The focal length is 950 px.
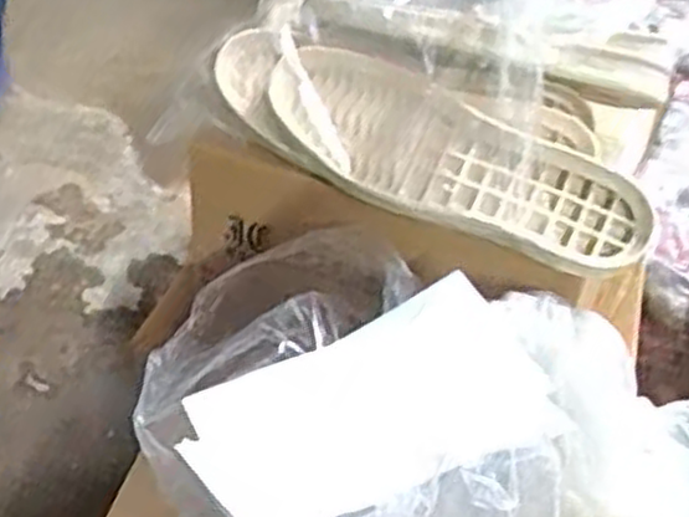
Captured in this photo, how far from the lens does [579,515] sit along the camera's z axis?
0.66 metres

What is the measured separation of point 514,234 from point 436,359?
115 mm

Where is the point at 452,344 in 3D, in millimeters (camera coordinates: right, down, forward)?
(72, 57, 635)

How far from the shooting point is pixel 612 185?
27.69 inches

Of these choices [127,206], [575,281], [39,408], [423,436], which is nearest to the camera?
[423,436]

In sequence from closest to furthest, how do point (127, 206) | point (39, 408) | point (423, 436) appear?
point (423, 436) < point (39, 408) < point (127, 206)

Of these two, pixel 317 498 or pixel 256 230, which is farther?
pixel 256 230

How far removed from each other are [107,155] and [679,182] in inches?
41.72

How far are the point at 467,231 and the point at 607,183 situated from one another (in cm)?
11.0

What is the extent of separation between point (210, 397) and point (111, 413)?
30.74 inches

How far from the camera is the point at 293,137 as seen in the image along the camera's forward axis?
27.69 inches

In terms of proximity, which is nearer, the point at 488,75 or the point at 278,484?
the point at 278,484

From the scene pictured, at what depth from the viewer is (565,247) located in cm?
68.9

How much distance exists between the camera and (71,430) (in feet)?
4.41

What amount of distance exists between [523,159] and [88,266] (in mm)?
1058

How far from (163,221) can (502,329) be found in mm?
1177

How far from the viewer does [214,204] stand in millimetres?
812

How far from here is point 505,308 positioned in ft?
2.09

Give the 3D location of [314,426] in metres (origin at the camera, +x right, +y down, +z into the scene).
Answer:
(-0.020, 0.114, 0.643)

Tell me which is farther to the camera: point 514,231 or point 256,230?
point 256,230

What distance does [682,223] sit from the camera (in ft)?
3.66

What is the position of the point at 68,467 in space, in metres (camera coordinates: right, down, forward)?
(-0.372, 0.283, 1.286)

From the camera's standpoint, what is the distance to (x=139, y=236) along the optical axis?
5.431 ft
